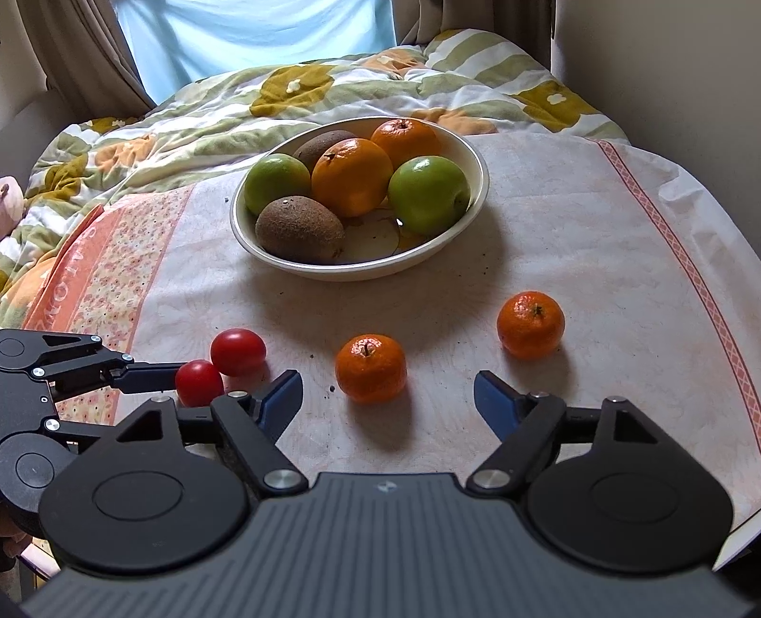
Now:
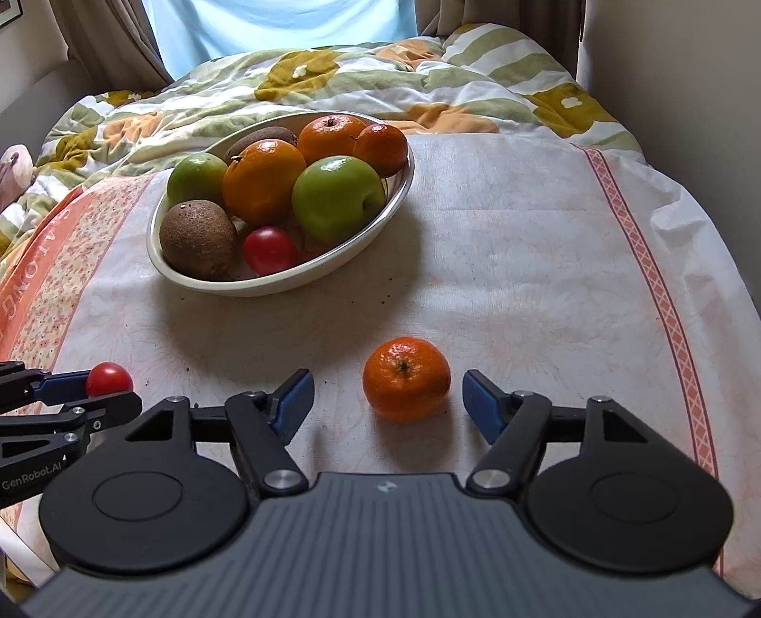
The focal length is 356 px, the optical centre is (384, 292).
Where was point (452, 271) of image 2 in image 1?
[528, 244]
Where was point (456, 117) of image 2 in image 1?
[456, 120]
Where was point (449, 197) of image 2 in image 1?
[505, 186]
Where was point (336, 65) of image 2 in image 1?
[331, 78]
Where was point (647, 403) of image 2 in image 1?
[688, 327]
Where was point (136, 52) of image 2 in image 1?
[117, 77]
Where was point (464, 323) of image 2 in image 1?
[551, 282]
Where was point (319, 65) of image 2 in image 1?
[313, 79]
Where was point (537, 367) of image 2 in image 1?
[610, 308]
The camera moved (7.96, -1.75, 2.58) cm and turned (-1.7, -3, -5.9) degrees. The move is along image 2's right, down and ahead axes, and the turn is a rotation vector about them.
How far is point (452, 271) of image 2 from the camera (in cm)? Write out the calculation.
Match in image 1: (528, 244)
Lens distortion: too large to triangulate
Depth by eye: about 20.7 cm
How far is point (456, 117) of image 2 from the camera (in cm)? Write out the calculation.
Match in image 1: (456, 120)
Lens distortion: too large to triangulate
Depth by eye: about 61.7 cm
